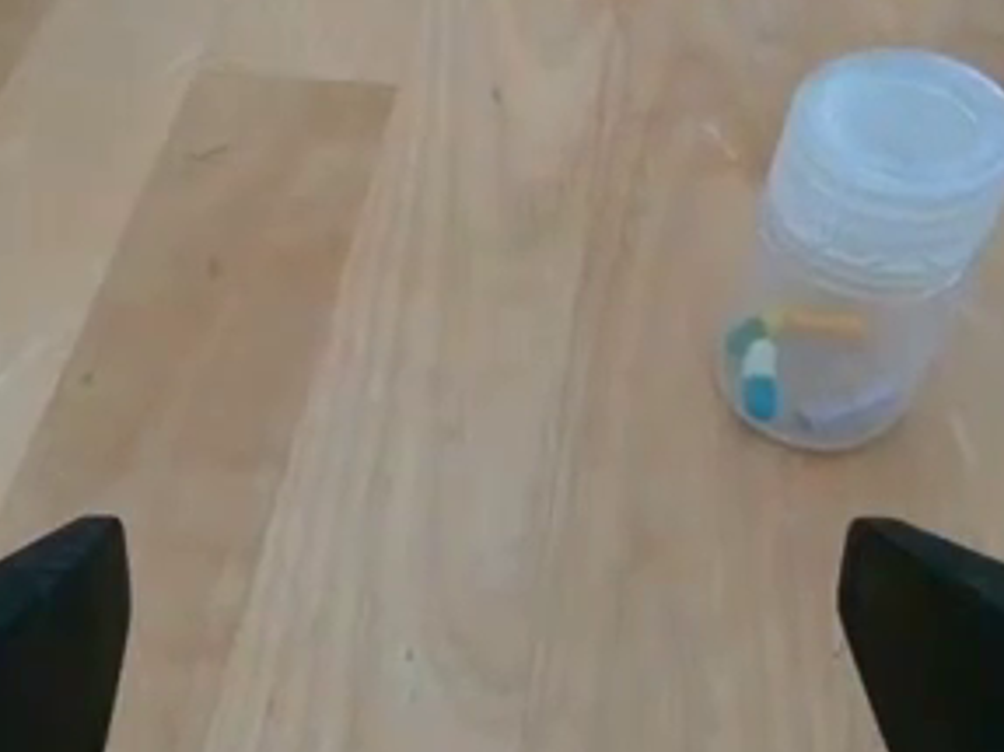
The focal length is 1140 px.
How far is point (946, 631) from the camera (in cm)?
8.9
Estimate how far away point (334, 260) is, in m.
0.228
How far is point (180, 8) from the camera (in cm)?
28.4
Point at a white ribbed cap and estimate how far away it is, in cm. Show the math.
Position in the image: (904, 145)
Opposite edges: (837, 275), (946, 56)
Apparent span = sqrt((946 - 837)**2 + (275 - 56)**2) = 245 px
Actual span ~ 3.5 cm
Distance from the camera = focal length * actual span / apparent span = 1140 * 3.5 / 245 = 16.3 cm
